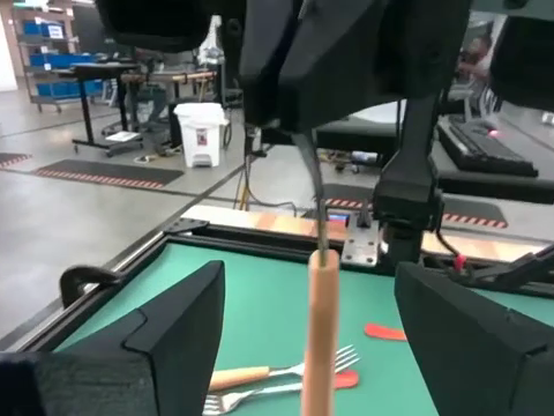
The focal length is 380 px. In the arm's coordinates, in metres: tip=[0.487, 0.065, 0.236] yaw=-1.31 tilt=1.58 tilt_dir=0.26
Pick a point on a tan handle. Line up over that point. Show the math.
Tan handle: at (322, 335)
Where the gripper would land: (312, 276)
Offset right in the picture: about 0.004 m
Offset up in the picture: about -0.001 m
Picture right, in the arm's axes = (cos(yaw), sin(yaw)) = (cos(-1.31), sin(-1.31)) = (0.258, -0.966)
Picture up, in the arm's axes = (-sin(yaw), cos(yaw)) = (0.966, 0.258)
Move = offset right * picture right + offset up * picture up = 0.004 * (0.258, -0.966) + (-0.001) * (0.966, 0.258) = (0.000, -0.004) m
New position = tip + move = (0.487, 0.065) + (0.000, -0.004) = (0.487, 0.061) m
Length of the move = sqrt(0.000^2 + (-0.004)^2) = 0.004 m
Lined up before moving (within 0.02 m)? 0.004 < 0.02, so yes
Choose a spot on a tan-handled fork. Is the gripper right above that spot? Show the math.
Tan-handled fork: at (226, 379)
Where the gripper would land: (312, 276)
Offset right in the picture: about -0.052 m
Offset up in the picture: about 0.184 m, ignoring height (the point only appears below the landing spot because of the viewpoint)
Picture right, in the arm's axes = (cos(yaw), sin(yaw)) = (cos(-1.31), sin(-1.31)) = (0.258, -0.966)
Picture up, in the arm's axes = (-sin(yaw), cos(yaw)) = (0.966, 0.258)
Move = offset right * picture right + offset up * picture up = -0.052 * (0.258, -0.966) + 0.184 * (0.966, 0.258) = (0.164, 0.098) m
New position = tip + move = (0.487, 0.065) + (0.164, 0.098) = (0.651, 0.163) m
Length of the move = sqrt(0.164^2 + 0.098^2) = 0.191 m
Lined up (within 0.02 m)? 0.191 >= 0.02, so no
